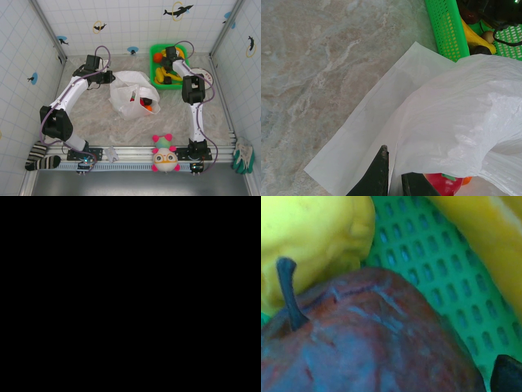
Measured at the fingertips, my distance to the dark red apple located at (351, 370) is 3.4cm.
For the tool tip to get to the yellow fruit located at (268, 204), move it 2.6cm to the left, 5.2cm up and 1.0cm forward.
